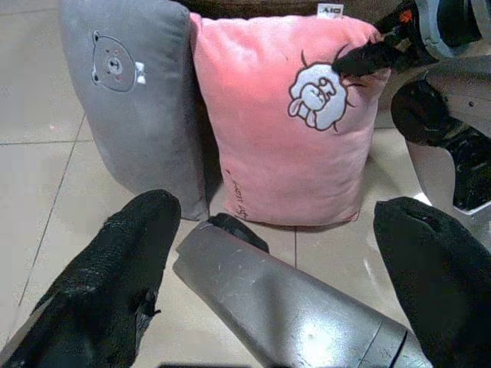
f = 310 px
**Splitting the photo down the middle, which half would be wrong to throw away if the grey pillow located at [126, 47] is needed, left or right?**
Left.

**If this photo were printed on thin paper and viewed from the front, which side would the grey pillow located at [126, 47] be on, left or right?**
Left.

